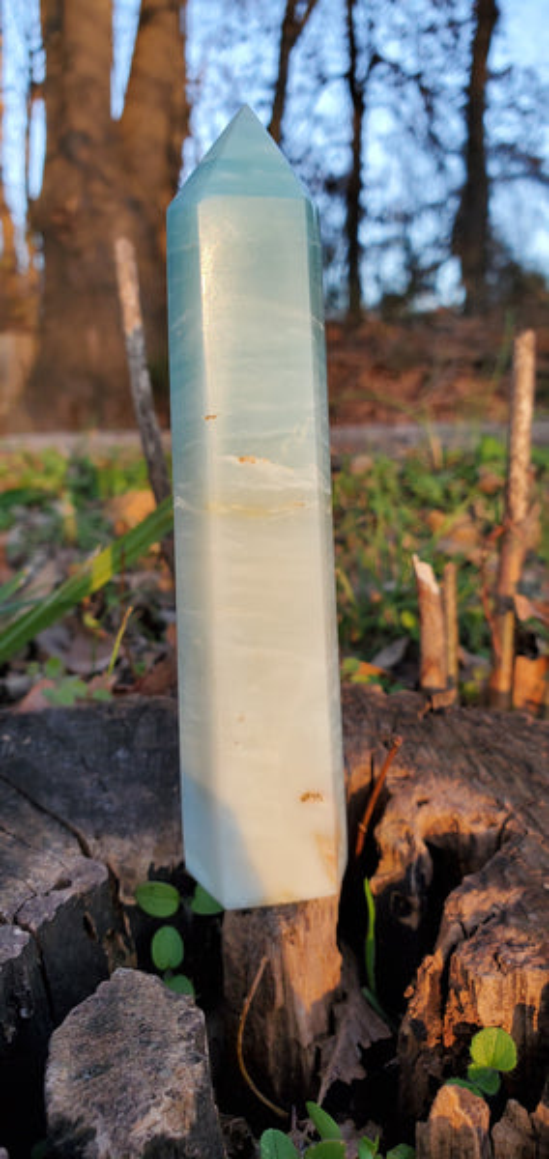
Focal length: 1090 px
<question>Edge to edge, how wide is the caribbean calcite tower? Report lengths in millimetres. Answer in JSON.</question>
<answer>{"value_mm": 27}</answer>
<question>which of the twig @ (142, 381) and the caribbean calcite tower does the camera see from farther away
Answer in JSON.</question>
<answer>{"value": "twig"}</answer>
<question>How much distance lies between the green plant sprout @ (327, 1142) and the dry brown leaf @ (348, 1034), point to point? Report lengths in millimetres. Answer in JSON.</question>
<answer>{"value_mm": 43}</answer>
<question>Say which is physically larger, the caribbean calcite tower or the green plant sprout @ (327, 1142). Answer in JSON.</question>
<answer>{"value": "caribbean calcite tower"}</answer>
<question>Not the length, the width: how wide is the twig @ (142, 381)? Report lengths in millimetres. Answer in JSON.</question>
<answer>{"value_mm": 6}</answer>
<question>How far from the camera would you say the green plant sprout @ (327, 1142) is? Report lengths in millimetres. Answer in JSON.</question>
<answer>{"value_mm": 171}</answer>
<question>How far is it from the caribbean calcite tower @ (256, 532) over to the twig @ (142, 381)? Report lengths in millimetres. Answer in JSON.</question>
<answer>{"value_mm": 139}</answer>
